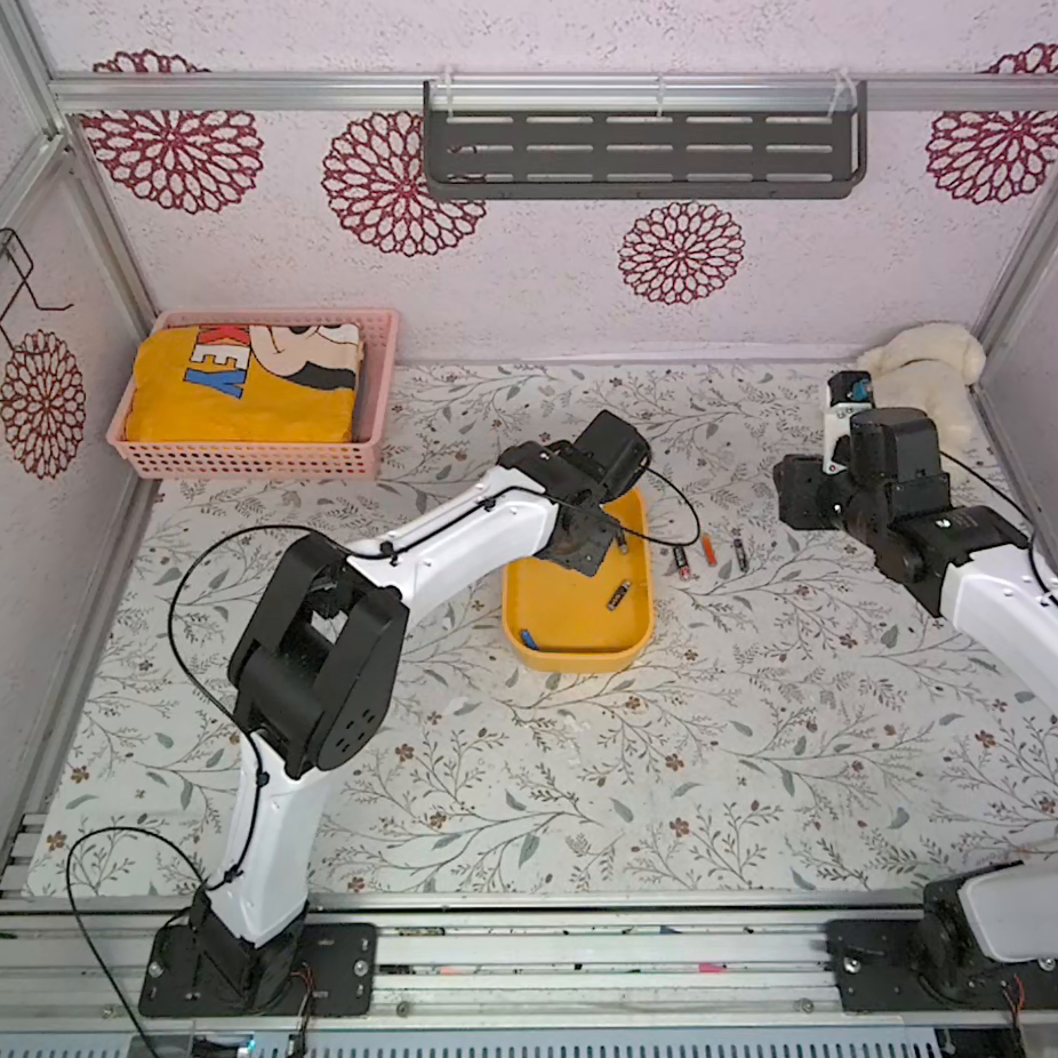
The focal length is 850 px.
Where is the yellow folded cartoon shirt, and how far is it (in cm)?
(298, 382), 112.8 cm
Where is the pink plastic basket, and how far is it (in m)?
(209, 392), 1.092 m
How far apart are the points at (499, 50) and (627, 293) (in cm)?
38.8
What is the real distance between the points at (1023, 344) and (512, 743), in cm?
90.7
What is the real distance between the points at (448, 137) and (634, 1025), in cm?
89.0
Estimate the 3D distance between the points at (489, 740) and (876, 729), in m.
0.41
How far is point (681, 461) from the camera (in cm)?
113.4
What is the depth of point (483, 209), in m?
1.10
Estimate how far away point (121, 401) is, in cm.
109.2
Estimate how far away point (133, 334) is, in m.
1.18
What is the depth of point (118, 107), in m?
0.98
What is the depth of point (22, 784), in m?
0.91
